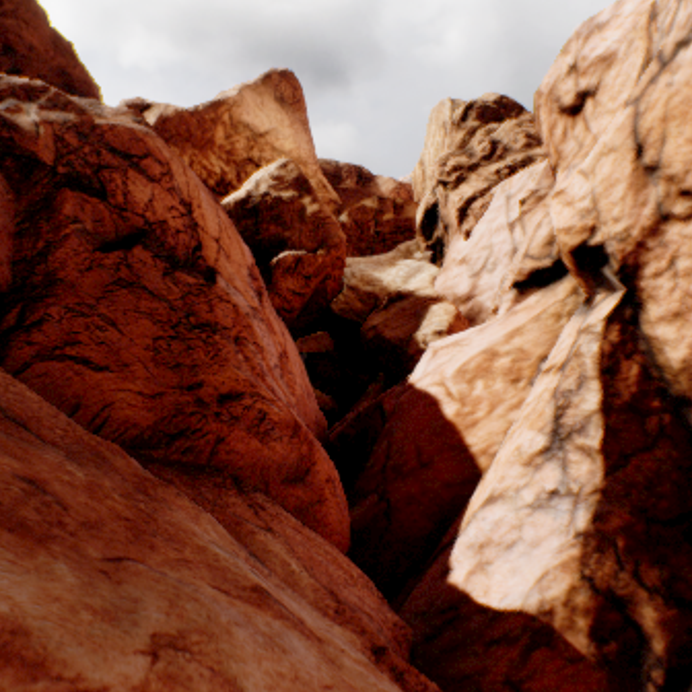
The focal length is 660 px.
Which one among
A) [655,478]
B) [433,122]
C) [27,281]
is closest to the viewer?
[655,478]

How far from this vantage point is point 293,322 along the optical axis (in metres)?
44.7

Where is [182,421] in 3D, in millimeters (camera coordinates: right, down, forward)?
(-3438, 1529, 13446)

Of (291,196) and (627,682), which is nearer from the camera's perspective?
(627,682)

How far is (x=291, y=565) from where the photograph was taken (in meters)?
10.8

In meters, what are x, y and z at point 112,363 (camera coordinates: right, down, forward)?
(-5.19, 0.36, 14.11)

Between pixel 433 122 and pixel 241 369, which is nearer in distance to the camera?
pixel 241 369

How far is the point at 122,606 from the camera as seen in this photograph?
552 cm

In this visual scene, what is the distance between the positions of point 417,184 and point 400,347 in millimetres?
30923

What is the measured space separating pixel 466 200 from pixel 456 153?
665 centimetres

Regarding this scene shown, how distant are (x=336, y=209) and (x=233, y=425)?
163ft

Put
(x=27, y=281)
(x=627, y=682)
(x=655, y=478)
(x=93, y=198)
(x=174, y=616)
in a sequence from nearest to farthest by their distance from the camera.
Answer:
1. (x=174, y=616)
2. (x=627, y=682)
3. (x=655, y=478)
4. (x=27, y=281)
5. (x=93, y=198)

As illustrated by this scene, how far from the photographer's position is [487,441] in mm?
18831

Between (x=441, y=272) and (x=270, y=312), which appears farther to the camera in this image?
(x=441, y=272)

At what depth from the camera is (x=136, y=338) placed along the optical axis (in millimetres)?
15434

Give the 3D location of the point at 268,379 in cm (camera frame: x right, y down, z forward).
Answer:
(-223, 91, 1831)

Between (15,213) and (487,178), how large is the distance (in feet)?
115

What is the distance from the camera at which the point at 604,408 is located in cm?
1464

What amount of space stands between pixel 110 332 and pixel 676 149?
13.0m

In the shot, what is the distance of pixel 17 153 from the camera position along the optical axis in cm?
1737

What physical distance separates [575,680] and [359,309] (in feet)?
120

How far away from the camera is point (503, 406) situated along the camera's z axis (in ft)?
63.5

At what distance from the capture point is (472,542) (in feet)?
49.4
